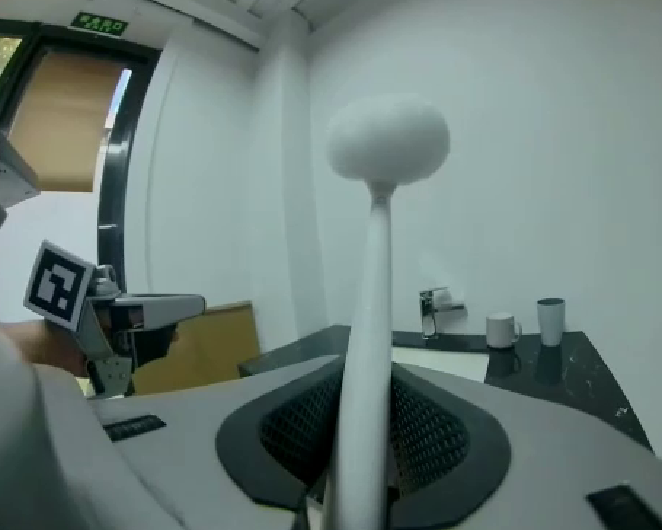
Prompt: Next: point (245, 256) or the handle at (370, 353), which is closer to the camera? Answer in JSON.
Response: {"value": "handle at (370, 353)"}

Prompt: What's the distance from my viewpoint to point (361, 363)? I need it in inches. Answer in JSON.
Response: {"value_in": 3.9}

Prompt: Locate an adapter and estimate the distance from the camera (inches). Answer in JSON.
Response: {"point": null, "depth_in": null}

